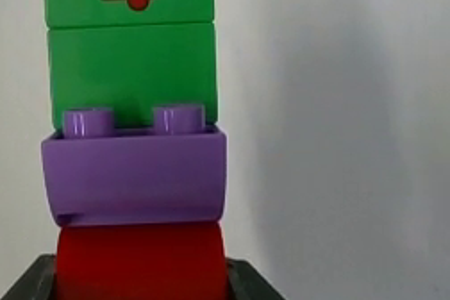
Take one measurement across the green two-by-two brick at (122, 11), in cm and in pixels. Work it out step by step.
Actual size ≈ 3.0 cm
Edges: (47, 15), (213, 7)
Apparent size = √((213 − 47)² + (15 − 7)²) = 166 px
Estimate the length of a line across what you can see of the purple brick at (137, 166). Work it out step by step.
Actual size ≈ 3.1 cm
Edges: (46, 170), (226, 163)
Apparent size = √((226 − 46)² + (170 − 163)²) = 180 px
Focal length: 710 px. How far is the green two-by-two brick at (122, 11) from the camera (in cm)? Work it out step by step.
Distance = focal length × actual size / apparent size = 710 × 3.0 / 166 = 12.8 cm
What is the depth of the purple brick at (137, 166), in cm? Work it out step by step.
Distance = focal length × actual size / apparent size = 710 × 3.1 / 180 = 12.2 cm
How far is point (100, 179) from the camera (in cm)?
12.2
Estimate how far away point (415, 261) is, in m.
0.244
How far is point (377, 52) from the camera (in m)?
0.259
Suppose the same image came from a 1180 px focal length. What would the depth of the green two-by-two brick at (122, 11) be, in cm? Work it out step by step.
Distance = focal length × actual size / apparent size = 1180 × 3.0 / 166 = 21.3 cm
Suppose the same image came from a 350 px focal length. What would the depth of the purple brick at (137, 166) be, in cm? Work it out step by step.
Distance = focal length × actual size / apparent size = 350 × 3.1 / 180 = 6.0 cm
